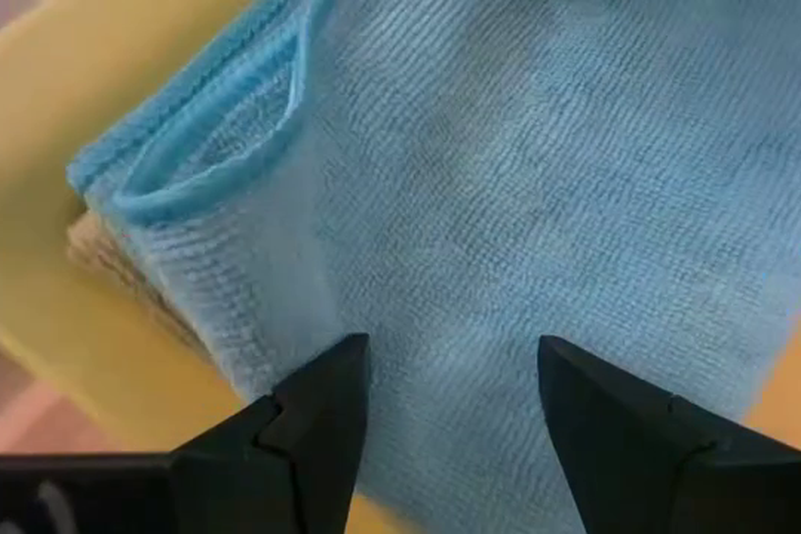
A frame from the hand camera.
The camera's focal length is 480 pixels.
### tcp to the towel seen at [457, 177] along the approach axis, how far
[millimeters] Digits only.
24

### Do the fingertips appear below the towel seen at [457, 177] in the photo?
yes

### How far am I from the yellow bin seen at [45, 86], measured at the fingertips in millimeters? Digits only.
100

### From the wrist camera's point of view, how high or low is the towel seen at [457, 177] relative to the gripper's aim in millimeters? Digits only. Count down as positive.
-37

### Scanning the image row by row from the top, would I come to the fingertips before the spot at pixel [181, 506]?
yes

